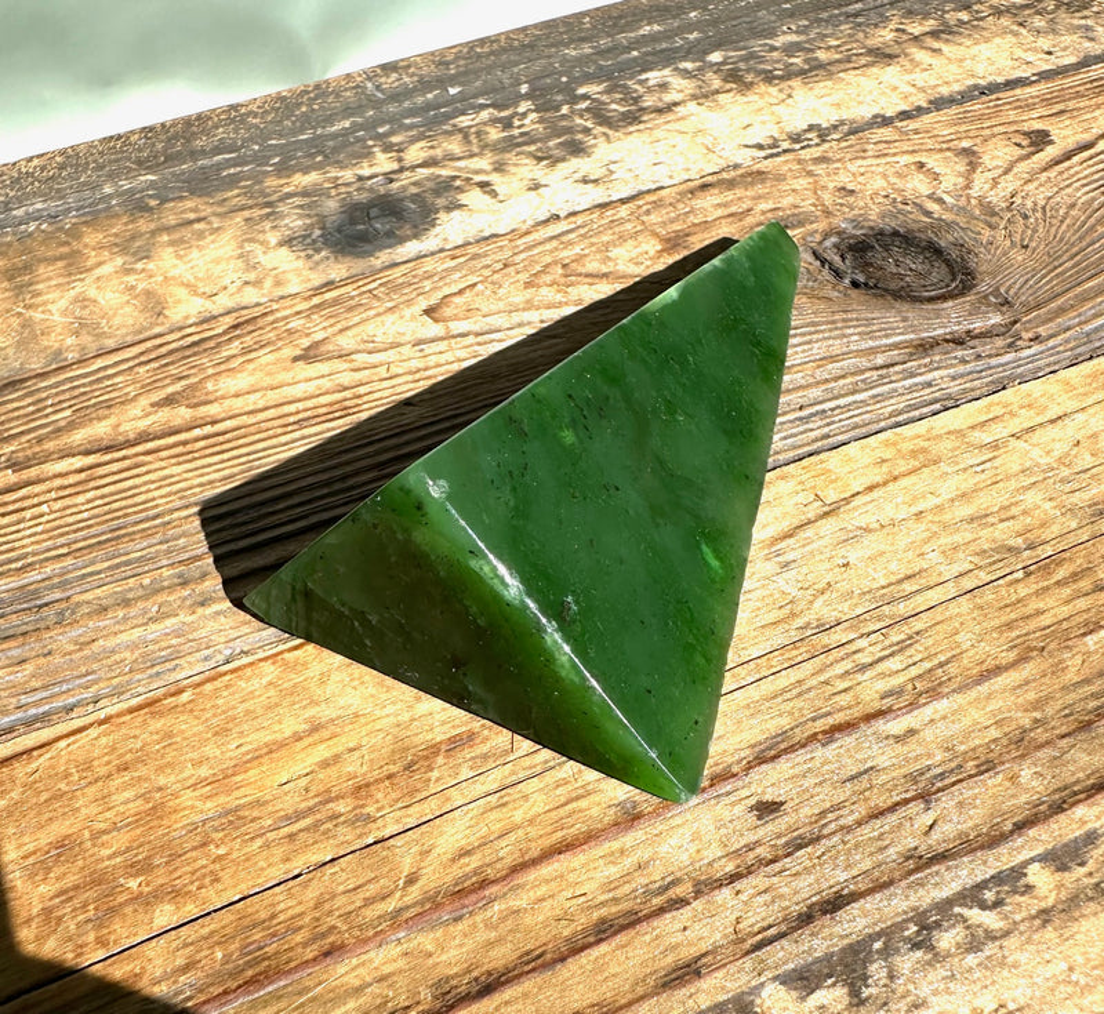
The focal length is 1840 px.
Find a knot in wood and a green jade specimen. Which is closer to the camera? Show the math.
Knot in wood: at (897, 262), depth: about 25.6 cm
Green jade specimen: at (577, 534), depth: about 20.5 cm
Comparison: 20.5 < 25.6
Closer to the camera: green jade specimen
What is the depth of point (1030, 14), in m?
0.309
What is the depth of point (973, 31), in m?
0.305
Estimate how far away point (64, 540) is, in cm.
22.3
